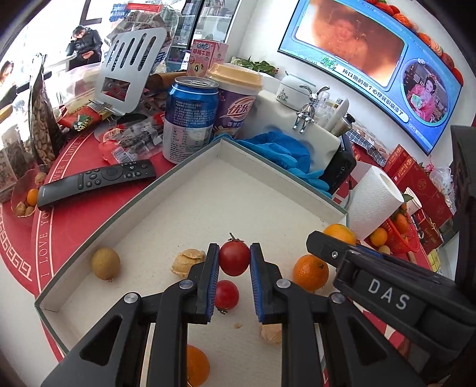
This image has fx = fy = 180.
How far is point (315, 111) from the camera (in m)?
0.226
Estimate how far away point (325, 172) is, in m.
0.272
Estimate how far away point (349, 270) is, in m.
0.063
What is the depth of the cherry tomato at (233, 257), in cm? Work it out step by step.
True size ≈ 2.3 cm
Edge pixels: (224, 272), (244, 242)
Apparent size = √((244 - 224)² + (272 - 242)²) = 36 px
Depth = focal length × true size / apparent size = 180 × 2.3 / 36 = 11.5 cm
